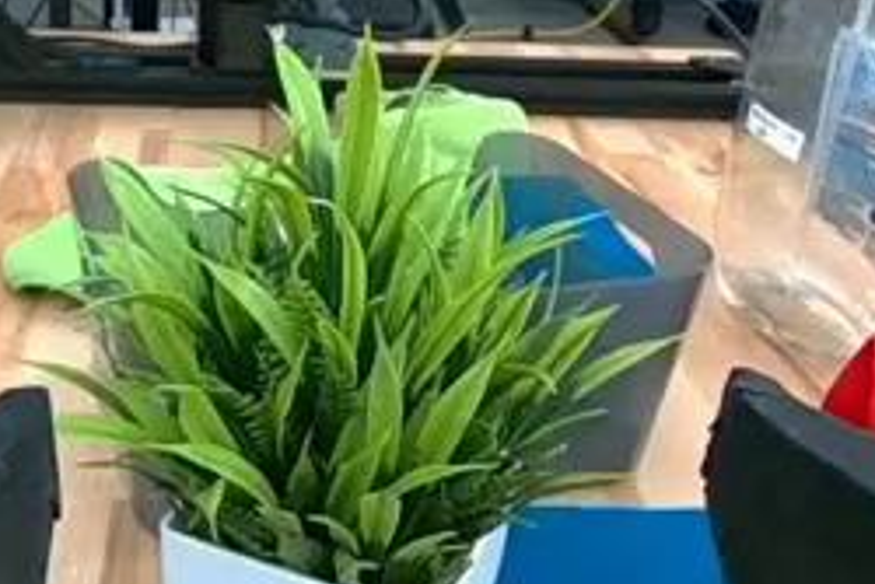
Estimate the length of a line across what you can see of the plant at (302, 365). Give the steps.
Actual size ≈ 8.8 cm
Endpoints: (166, 484), (499, 195)
Size in the image = √((499 - 166)² + (484 - 195)²) = 441 px
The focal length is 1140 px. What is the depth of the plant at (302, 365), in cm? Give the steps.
Distance = focal length × actual size / size in the image = 1140 × 8.8 / 441 = 22.7 cm
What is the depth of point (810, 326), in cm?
47.3
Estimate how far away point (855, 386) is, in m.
0.40
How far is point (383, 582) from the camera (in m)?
0.23
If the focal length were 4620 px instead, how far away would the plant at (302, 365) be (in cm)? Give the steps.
Distance = focal length × actual size / size in the image = 4620 × 8.8 / 441 = 92.2 cm
